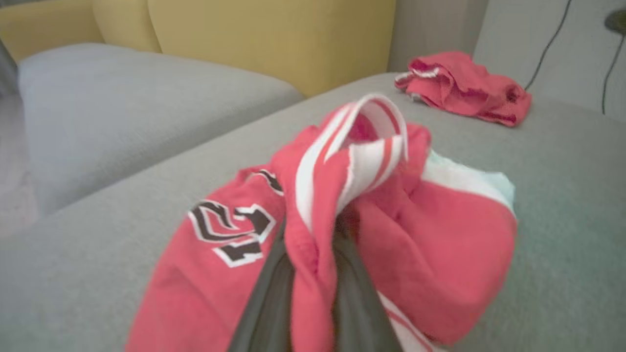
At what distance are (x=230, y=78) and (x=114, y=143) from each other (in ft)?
1.061

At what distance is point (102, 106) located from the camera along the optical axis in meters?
0.472

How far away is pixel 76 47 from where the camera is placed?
1446 millimetres

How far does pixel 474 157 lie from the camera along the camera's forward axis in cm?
23.5

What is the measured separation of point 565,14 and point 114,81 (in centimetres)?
124.3

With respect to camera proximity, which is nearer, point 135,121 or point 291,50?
point 135,121

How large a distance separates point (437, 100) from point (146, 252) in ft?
1.202

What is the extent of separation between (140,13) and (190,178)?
4.771 feet

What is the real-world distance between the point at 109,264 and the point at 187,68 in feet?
2.354

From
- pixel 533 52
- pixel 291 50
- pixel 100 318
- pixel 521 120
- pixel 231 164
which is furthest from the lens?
pixel 533 52

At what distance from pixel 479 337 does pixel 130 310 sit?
7.36 inches

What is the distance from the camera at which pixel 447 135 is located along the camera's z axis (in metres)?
0.270

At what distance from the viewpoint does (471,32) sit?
656mm

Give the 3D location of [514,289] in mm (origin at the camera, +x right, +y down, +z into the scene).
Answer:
(118, 60, 135)

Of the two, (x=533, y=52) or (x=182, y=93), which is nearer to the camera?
(x=182, y=93)

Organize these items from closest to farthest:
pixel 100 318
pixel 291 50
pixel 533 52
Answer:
pixel 100 318 < pixel 291 50 < pixel 533 52

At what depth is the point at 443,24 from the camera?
0.641 m

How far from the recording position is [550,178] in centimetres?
21.3

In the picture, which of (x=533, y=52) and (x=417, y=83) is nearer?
(x=417, y=83)

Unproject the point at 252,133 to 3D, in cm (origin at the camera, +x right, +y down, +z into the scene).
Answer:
(-7.8, -6.9, 30.8)

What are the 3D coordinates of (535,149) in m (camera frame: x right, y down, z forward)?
(0.242, -0.040, 0.250)

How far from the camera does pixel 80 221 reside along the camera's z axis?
0.197 metres

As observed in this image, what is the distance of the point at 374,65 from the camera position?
684mm
